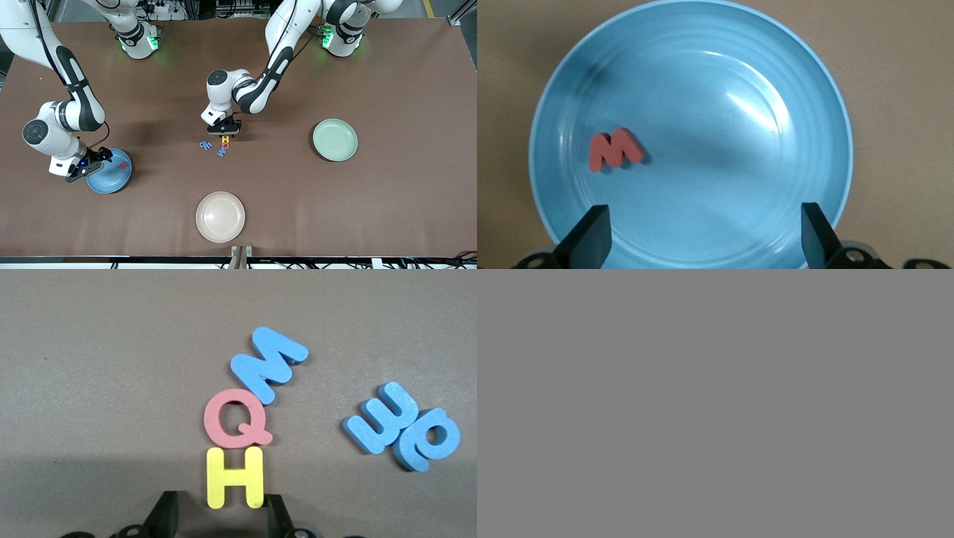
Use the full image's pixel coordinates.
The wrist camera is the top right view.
[request] how far till the fingertips are even with the red letter located at column 614, row 149
[reply] About 4.6 cm, forward only.
[request] Along the gripper's pointing direction, would the round blue plate located at column 810, row 98 lie beyond a 9.1 cm advance? Yes or no?
[reply] no
[request] Give me the side offset to the red letter located at column 614, row 149, measured from the fingertips.
[reply] I'd say 6.1 cm left.
[request] What planar nudge makes the fingers point straight at the round blue plate located at column 810, row 98?
[reply] Shift 6.5 cm right and 4.8 cm up.
